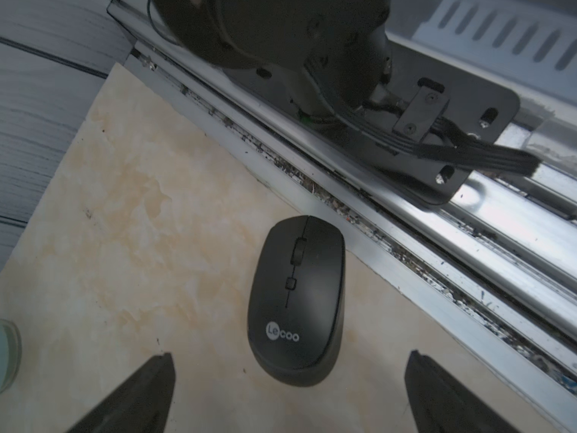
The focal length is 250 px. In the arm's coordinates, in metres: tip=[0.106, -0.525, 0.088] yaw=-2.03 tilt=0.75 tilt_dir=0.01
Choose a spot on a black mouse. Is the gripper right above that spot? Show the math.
Black mouse: pixel (298, 300)
Spot straight below the gripper: (314, 333)
Offset right in the picture: about -0.009 m
Offset up in the picture: about 0.014 m
Picture right, in the arm's axes = (cos(yaw), sin(yaw)) = (cos(-2.03), sin(-2.03)) = (-0.443, -0.896)
Picture up, in the arm's axes = (-sin(yaw), cos(yaw)) = (0.896, -0.443)
Move = offset right * picture right + offset up * picture up = -0.009 * (-0.443, -0.896) + 0.014 * (0.896, -0.443) = (0.017, 0.002) m
Target = tip + move = (0.106, -0.525) + (0.017, 0.002) = (0.123, -0.523) m
Length of the move = sqrt(0.017^2 + 0.002^2) = 0.017 m
Lined up (within 0.02 m)? 0.017 < 0.02, so yes
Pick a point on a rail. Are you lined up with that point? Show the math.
Rail: pixel (421, 229)
Spot straight below the gripper: (314, 333)
Offset right in the picture: about 0.059 m
Offset up in the picture: about 0.053 m
Picture right, in the arm's axes = (cos(yaw), sin(yaw)) = (cos(-2.03), sin(-2.03)) = (-0.443, -0.896)
Picture up, in the arm's axes = (-sin(yaw), cos(yaw)) = (0.896, -0.443)
Move = offset right * picture right + offset up * picture up = 0.059 * (-0.443, -0.896) + 0.053 * (0.896, -0.443) = (0.021, -0.076) m
Target = tip + move = (0.106, -0.525) + (0.021, -0.076) = (0.127, -0.601) m
Length of the move = sqrt(0.021^2 + (-0.076)^2) = 0.079 m
Lined up (within 0.02 m)? 0.079 >= 0.02, so no
